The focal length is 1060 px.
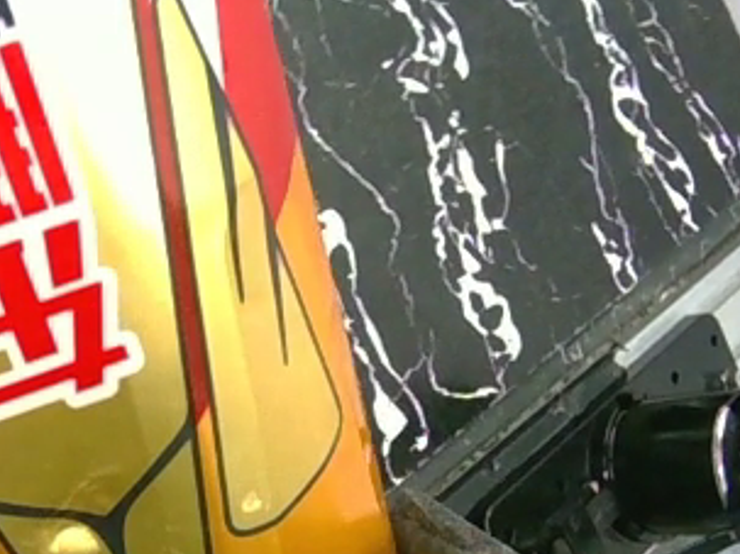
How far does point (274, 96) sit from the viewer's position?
10.1 centimetres

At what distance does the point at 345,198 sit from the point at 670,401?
180 mm

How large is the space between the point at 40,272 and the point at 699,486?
428 millimetres

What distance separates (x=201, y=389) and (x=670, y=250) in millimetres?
511

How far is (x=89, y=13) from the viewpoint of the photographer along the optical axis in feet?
0.263

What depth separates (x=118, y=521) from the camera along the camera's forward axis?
0.091m

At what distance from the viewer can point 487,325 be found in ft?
1.564

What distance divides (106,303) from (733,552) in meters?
0.504

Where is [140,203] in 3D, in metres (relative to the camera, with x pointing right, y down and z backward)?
(-0.019, -0.006, -0.086)

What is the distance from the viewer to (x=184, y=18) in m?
0.087

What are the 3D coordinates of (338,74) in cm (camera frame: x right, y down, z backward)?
(-1.5, -8.2, -44.6)

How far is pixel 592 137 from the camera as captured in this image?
550 millimetres

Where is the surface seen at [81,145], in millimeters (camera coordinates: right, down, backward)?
(-23, -10, -82)

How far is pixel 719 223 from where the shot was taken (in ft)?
2.003

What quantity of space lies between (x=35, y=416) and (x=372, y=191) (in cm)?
36.5

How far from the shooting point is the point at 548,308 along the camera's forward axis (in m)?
0.507

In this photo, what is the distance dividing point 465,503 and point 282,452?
364 millimetres

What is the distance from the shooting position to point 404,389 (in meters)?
0.437
